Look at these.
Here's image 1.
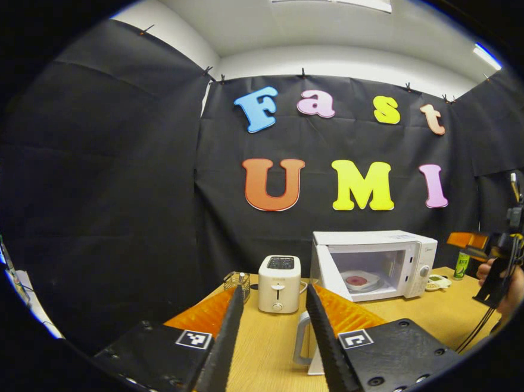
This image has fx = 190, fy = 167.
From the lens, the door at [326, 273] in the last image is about 26.3 cm away.
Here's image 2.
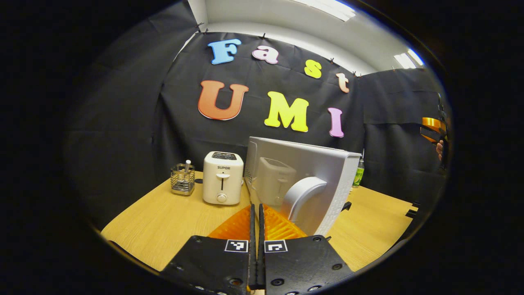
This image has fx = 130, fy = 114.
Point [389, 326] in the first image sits 5.3 cm from the camera.
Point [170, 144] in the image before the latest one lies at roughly 77.7 cm from the camera.
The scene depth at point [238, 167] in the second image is 35.1 cm.
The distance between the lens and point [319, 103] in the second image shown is 90.9 cm.
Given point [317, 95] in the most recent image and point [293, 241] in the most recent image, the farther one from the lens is point [317, 95] in the most recent image.
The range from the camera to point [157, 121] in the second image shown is 57.5 cm.
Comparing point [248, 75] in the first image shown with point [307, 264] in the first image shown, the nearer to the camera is point [307, 264] in the first image shown.
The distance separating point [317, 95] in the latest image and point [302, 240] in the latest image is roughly 110.8 cm.
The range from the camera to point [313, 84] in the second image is 90.0 cm.
